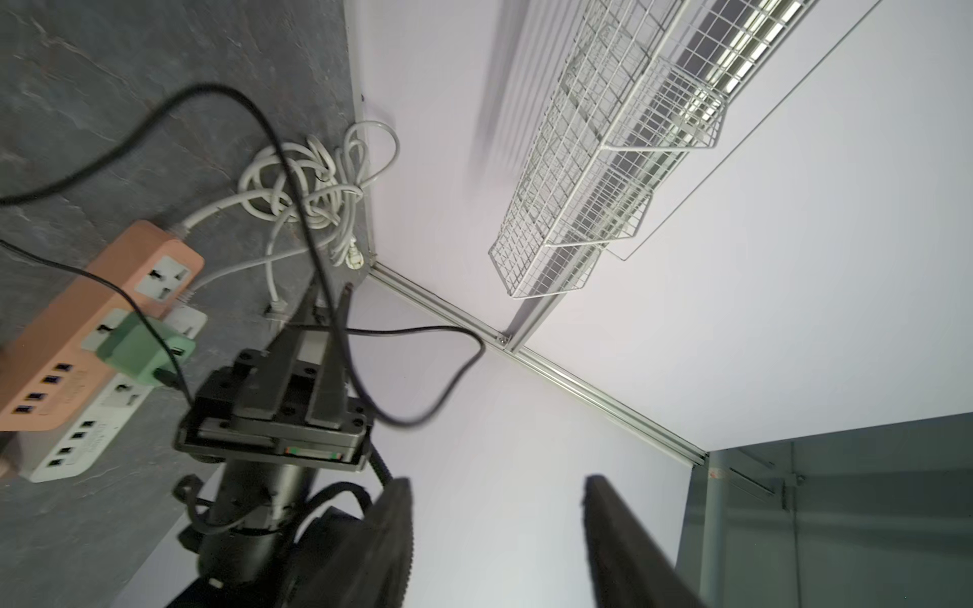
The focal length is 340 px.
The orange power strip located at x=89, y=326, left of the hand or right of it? Left.
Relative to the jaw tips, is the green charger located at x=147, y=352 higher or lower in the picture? Higher.
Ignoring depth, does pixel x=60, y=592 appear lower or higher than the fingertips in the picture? Lower.
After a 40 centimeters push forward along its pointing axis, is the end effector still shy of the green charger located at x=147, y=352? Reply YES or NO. NO.
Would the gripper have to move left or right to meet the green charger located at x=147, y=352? Left.
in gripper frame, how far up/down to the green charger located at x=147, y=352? Down: 6.6 centimeters.
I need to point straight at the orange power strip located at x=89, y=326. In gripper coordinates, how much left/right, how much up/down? Left: 30.0 centimeters, down: 4.3 centimeters.
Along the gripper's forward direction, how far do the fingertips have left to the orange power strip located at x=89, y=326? 15.7 centimeters.
